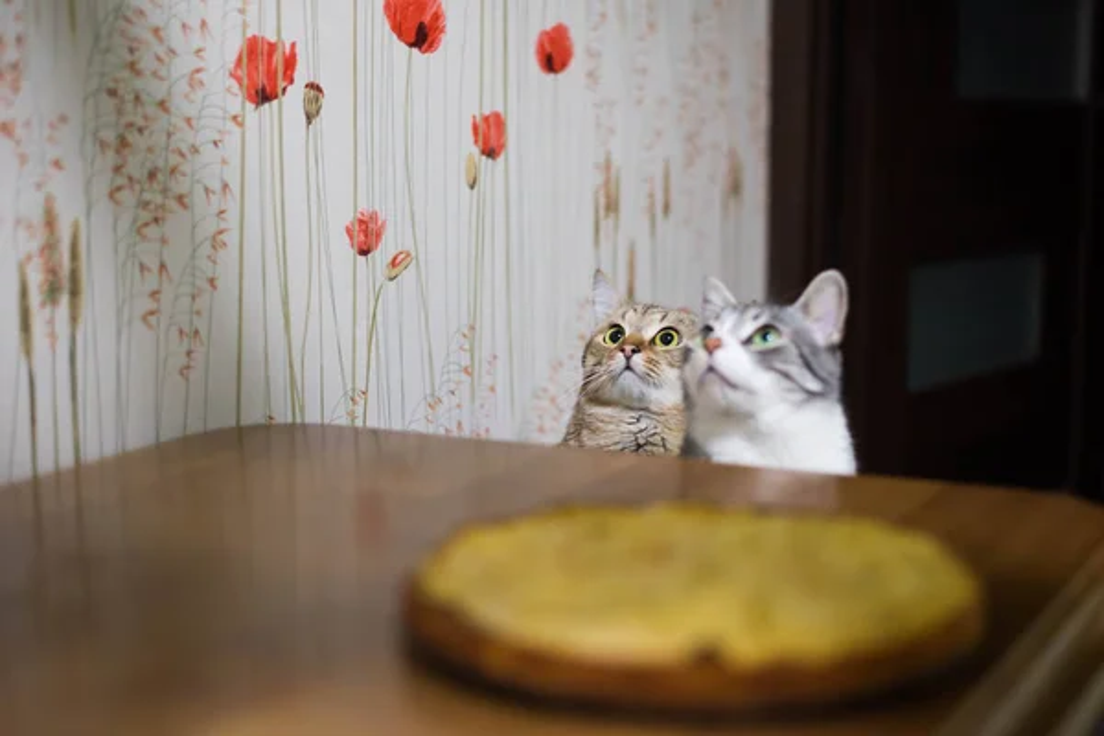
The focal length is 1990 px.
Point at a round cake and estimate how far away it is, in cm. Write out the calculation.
Position in the image: (692, 608)
Edges: (405, 602), (979, 608)
Span in pixels = √((979 − 405)² + (608 − 602)²) = 574 px
Real span ≈ 28.6 cm
Depth = focal length × real span / span in pixels = 1990 × 28.6 / 574 = 99.2 cm
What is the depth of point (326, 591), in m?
1.081
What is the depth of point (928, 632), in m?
0.973
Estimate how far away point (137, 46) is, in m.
1.436
